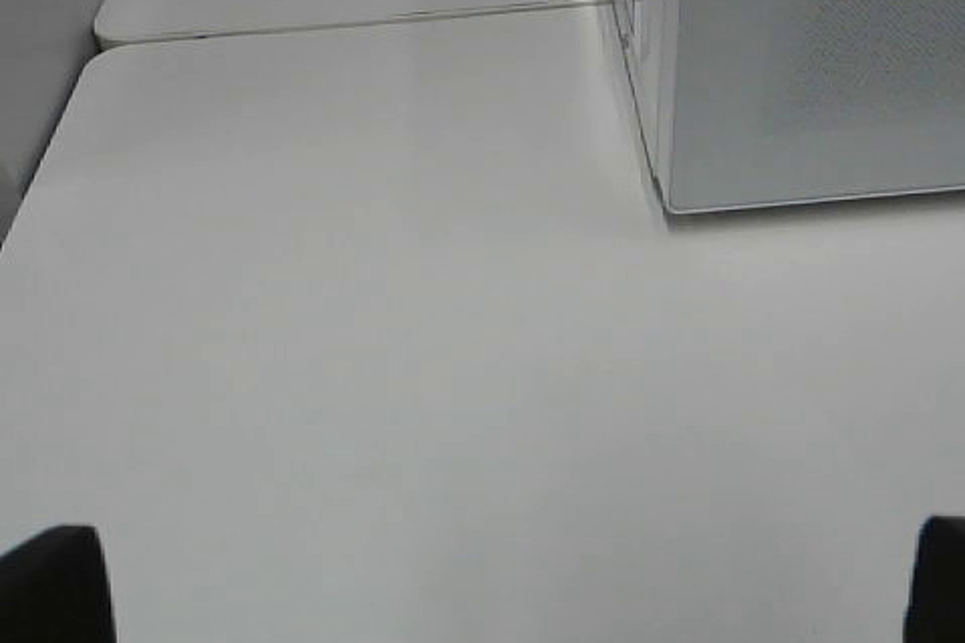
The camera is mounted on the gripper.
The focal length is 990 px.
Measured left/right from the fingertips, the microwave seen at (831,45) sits 15 cm right.
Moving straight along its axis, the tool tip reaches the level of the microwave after 36 cm.
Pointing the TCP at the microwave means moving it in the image up.
